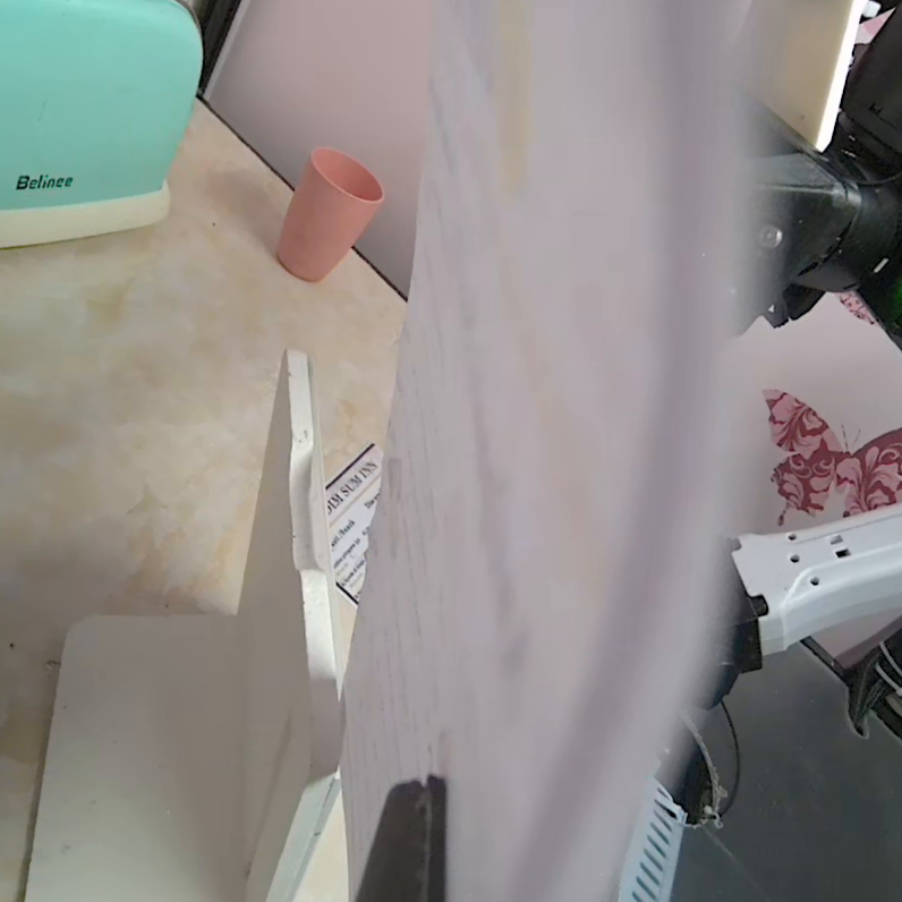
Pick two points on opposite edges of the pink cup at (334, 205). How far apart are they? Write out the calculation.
Actual span: about 12.1 cm
Opposite edges: (304, 279), (354, 158)
Span in the image = sqrt((354 - 304)^2 + (279 - 158)^2) = 131 px
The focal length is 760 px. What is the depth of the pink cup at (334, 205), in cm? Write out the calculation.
Depth = focal length * actual span / span in the image = 760 * 12.1 / 131 = 70.2 cm
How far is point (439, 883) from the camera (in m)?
0.076
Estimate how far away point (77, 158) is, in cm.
55.0
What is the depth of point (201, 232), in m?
0.713
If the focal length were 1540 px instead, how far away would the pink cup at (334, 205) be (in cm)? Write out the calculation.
Depth = focal length * actual span / span in the image = 1540 * 12.1 / 131 = 142.2 cm
